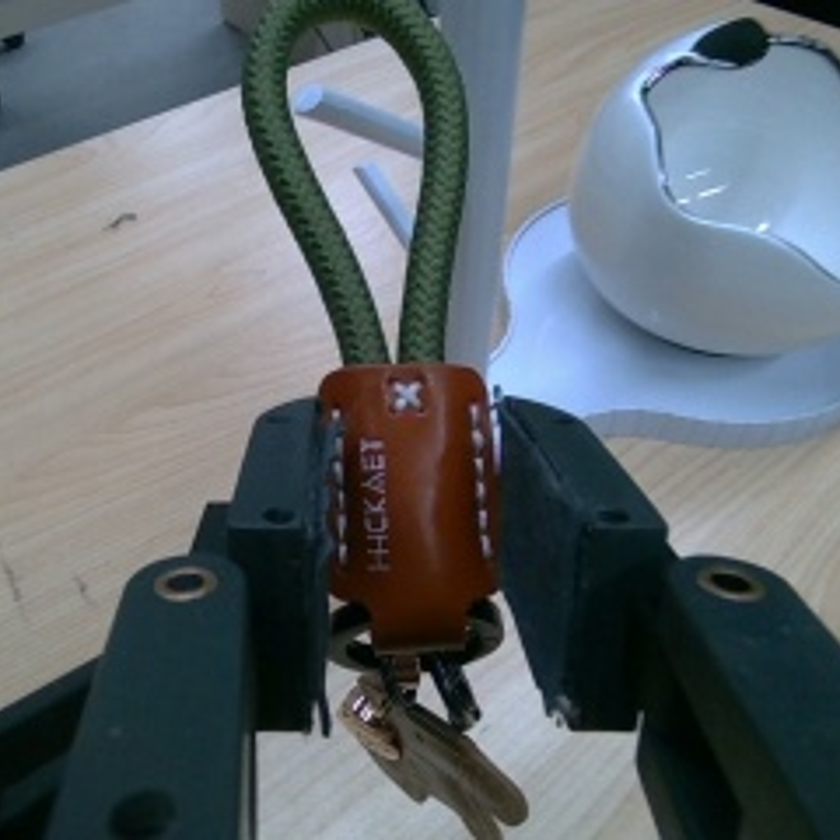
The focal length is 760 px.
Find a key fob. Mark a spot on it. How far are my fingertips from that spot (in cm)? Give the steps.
Where the fingertips would meet: pixel (401, 470), depth ~ 11.4 cm
Key fob: pixel (407, 502), depth ~ 8.9 cm
Forward = object depth - fingertip depth = 8.9 - 11.4 = -2.5 cm
Right of the fingertips ~ -0.1 cm
Down from the fingertips ~ 0.2 cm
Straight-line distance = sqrt(forward**2 + right**2 + down**2) = sqrt((-2.5)**2 + (-0.1)**2 + 0.2**2) = 2.5 cm
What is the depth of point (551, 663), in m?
0.082
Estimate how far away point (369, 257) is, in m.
0.392
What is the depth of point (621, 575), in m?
0.074
